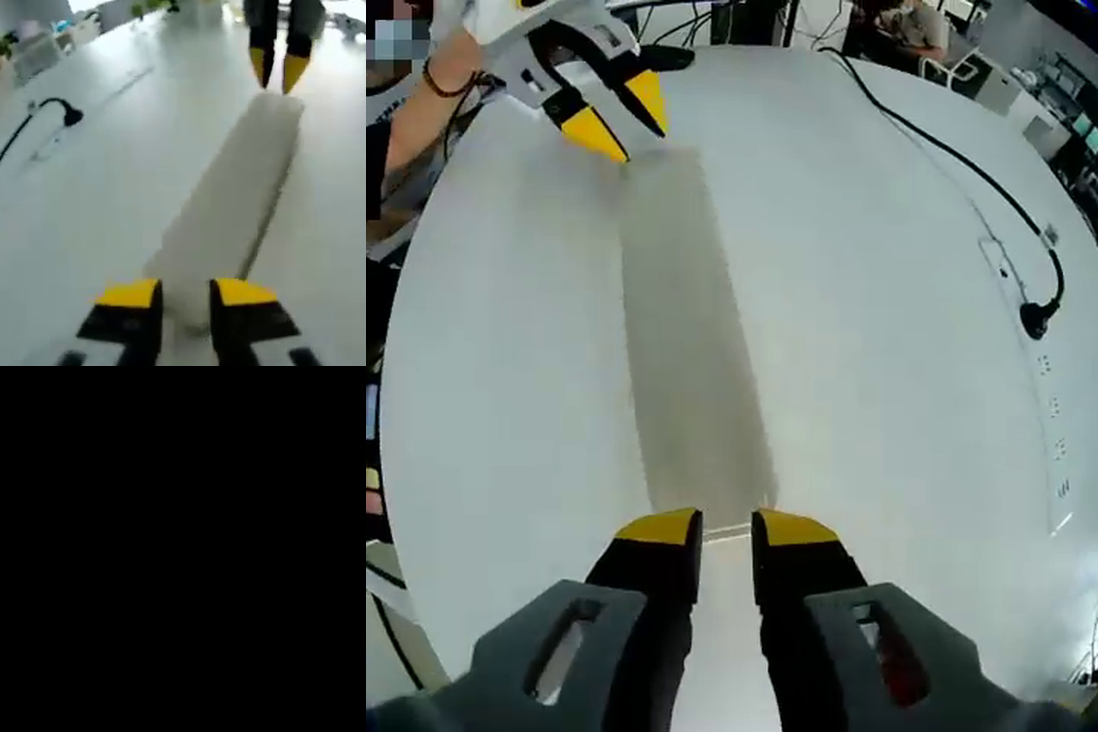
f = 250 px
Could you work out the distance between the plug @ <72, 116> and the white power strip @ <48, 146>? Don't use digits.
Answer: six centimetres
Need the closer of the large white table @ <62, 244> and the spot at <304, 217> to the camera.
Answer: the spot at <304, 217>
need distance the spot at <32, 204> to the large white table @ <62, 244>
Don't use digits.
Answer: nine centimetres
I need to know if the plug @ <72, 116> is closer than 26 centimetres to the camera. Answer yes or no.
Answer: no
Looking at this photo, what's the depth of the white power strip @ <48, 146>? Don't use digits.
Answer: thirty-five centimetres
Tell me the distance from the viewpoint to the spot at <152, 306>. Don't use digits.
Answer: nine centimetres
